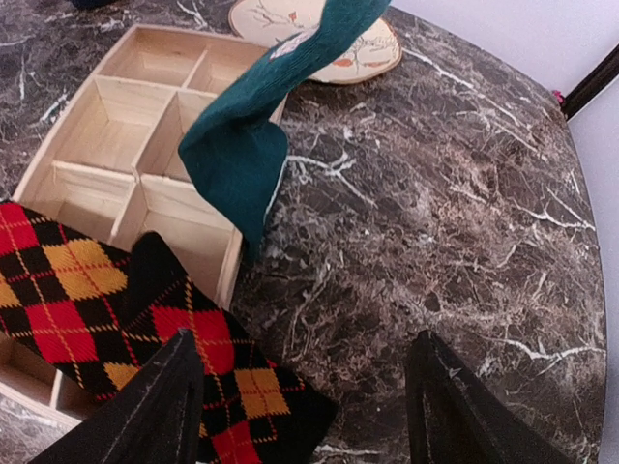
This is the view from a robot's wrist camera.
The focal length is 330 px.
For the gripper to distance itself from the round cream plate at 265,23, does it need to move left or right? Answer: right
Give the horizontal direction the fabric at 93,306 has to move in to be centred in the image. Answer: right
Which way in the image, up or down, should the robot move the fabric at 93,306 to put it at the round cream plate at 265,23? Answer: up
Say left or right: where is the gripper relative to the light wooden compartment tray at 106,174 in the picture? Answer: right
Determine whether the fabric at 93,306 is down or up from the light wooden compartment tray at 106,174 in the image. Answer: down
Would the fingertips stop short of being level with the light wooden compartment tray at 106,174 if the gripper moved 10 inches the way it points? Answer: no
